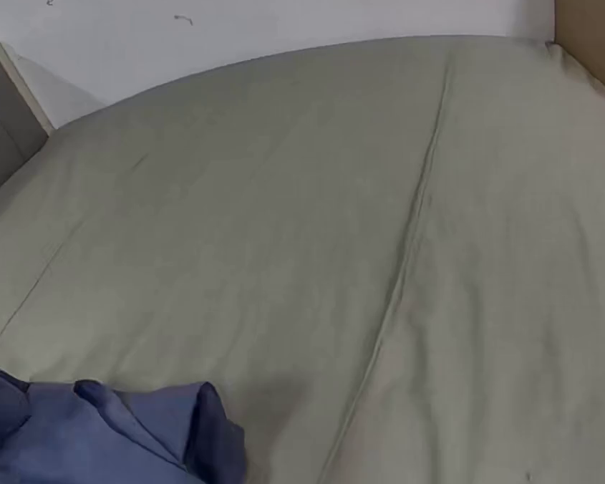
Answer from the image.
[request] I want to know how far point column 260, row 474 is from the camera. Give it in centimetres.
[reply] It's 24.2 centimetres away.
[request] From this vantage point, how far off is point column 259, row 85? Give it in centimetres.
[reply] The camera is 84.2 centimetres from point column 259, row 85.
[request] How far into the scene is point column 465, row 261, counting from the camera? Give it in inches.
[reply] 13.9 inches from the camera.
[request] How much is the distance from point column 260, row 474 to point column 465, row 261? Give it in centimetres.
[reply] Somewhere around 25.1 centimetres.
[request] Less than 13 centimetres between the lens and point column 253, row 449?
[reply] No.
